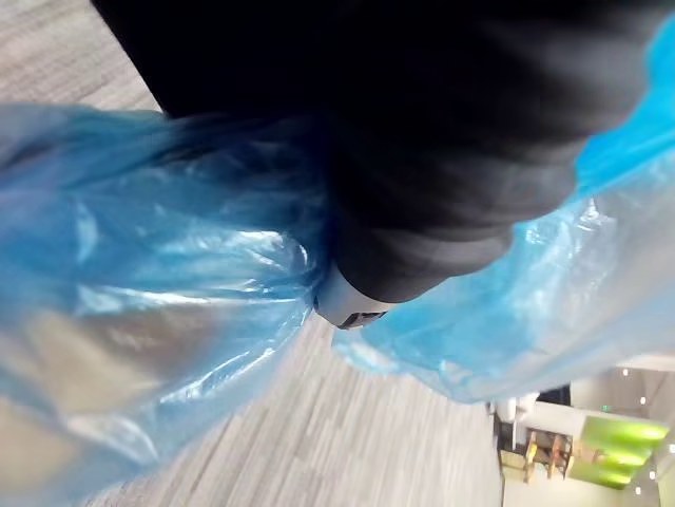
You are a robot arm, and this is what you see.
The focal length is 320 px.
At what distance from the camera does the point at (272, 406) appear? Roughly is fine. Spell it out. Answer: ninety-one centimetres
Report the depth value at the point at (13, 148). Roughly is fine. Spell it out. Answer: nine centimetres
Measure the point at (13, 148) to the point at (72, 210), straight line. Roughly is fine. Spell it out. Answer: three centimetres
